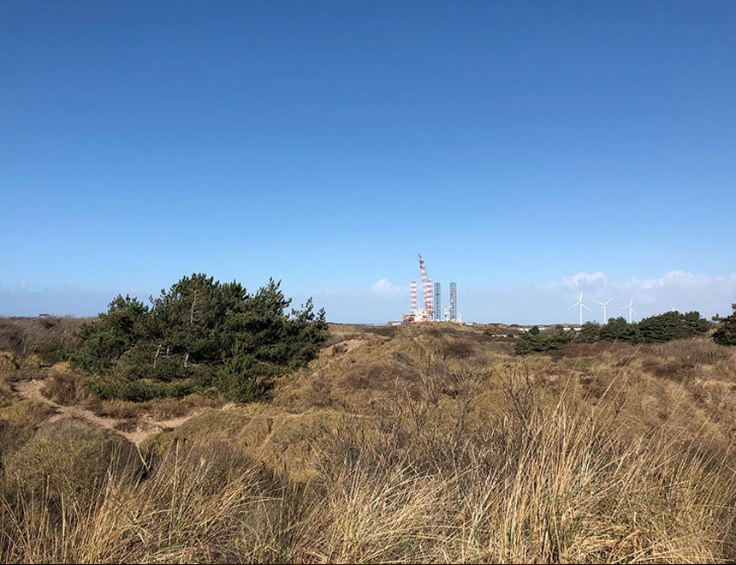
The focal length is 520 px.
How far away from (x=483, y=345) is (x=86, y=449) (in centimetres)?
3258

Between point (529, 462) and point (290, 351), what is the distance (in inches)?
985

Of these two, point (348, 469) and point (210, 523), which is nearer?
point (210, 523)

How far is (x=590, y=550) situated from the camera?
9.21 ft

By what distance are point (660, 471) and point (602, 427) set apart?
568 mm

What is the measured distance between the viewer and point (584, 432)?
12.6 feet

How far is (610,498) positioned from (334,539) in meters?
1.81

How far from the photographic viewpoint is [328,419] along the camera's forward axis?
1716cm

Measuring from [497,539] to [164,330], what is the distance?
84.4 feet

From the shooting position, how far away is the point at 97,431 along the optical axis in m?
15.3

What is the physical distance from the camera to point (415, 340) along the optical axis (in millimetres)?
34375

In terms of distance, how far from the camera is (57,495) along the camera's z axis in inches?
265

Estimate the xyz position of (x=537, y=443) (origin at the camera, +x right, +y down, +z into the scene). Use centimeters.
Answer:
(123, 117, 375)

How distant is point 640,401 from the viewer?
58.4 feet

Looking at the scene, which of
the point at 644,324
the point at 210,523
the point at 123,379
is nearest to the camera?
the point at 210,523

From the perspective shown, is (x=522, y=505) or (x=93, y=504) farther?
(x=93, y=504)

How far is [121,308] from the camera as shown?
2659 cm

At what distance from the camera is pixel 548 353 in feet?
114

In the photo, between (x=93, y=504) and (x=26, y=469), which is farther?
(x=26, y=469)

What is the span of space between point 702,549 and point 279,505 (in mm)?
3182

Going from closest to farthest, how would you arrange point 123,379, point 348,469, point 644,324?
point 348,469
point 123,379
point 644,324

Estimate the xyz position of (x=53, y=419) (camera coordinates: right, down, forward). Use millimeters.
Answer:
(-12213, 5334, 20000)

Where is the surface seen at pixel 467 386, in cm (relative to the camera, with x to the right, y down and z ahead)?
(191, 200, 989)
